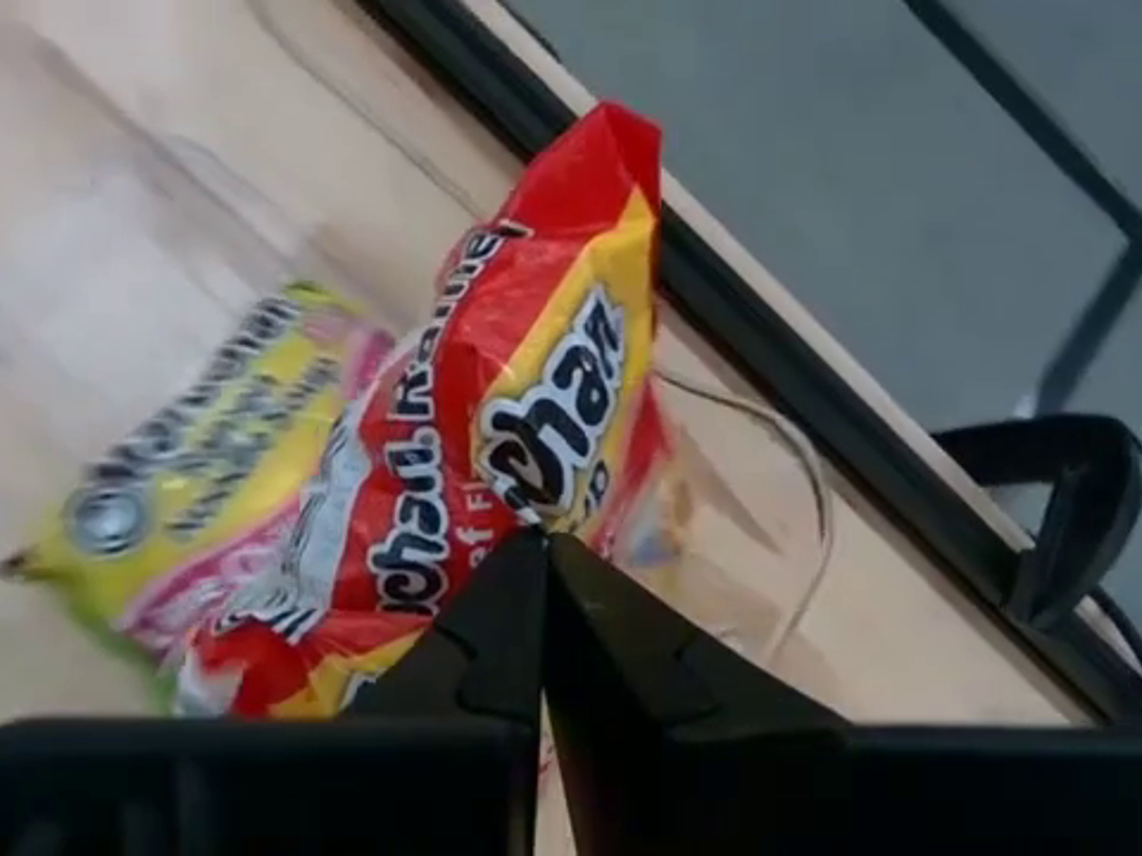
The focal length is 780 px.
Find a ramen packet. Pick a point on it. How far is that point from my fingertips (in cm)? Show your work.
Where the fingertips would meet: at (548, 564), depth: about 10.9 cm
Ramen packet: at (167, 526), depth: about 21.9 cm
Ahead = object depth - fingertip depth = 21.9 - 10.9 = 11.0 cm
Right of the fingertips: about -9.7 cm
Down from the fingertips: about 0.8 cm
Straight-line distance = sqrt(ahead^2 + right^2 + down^2) = sqrt(11.0^2 + (-9.7)^2 + 0.8^2) = 14.7 cm
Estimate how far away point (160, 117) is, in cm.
27.6
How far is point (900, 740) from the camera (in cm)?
3.5
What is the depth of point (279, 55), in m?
0.291
